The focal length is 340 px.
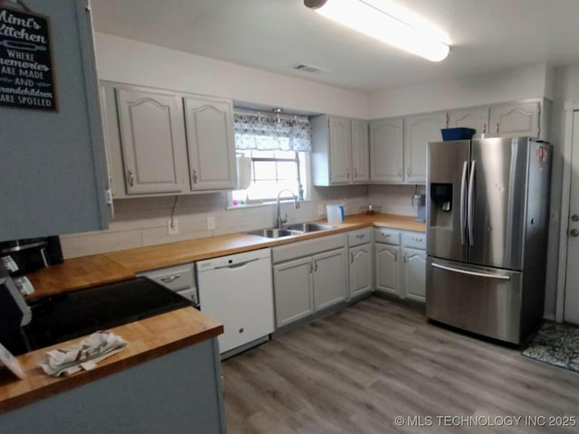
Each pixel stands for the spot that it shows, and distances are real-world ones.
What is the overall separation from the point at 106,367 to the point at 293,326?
7.54ft

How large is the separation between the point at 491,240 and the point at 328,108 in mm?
2133

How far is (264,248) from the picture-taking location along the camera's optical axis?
279 cm

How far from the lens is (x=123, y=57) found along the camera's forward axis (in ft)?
7.71

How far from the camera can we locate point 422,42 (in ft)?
7.54

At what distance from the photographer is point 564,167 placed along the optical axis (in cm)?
310

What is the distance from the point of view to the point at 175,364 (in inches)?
46.3

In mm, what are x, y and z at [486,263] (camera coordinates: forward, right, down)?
(2764, 1621, 384)

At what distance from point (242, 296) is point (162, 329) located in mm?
1442

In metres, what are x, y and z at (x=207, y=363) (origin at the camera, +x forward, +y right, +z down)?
(1.26, -0.31, 0.55)

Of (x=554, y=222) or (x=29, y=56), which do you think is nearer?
(x=29, y=56)

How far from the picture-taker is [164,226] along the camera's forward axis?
2.80m

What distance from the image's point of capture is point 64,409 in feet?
3.20

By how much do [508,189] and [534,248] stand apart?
658 millimetres

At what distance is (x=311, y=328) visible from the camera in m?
3.18

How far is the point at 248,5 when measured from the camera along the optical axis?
1877 mm

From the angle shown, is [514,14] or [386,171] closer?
[514,14]

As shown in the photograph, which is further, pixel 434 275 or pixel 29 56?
pixel 434 275

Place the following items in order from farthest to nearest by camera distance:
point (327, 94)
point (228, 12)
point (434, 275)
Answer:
point (327, 94) > point (434, 275) > point (228, 12)

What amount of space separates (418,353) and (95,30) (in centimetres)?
332

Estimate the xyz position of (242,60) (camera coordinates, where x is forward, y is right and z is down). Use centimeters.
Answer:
(283, -40, -132)

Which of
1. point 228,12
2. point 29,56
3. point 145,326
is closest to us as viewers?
point 29,56

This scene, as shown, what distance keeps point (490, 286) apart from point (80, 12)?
311 cm
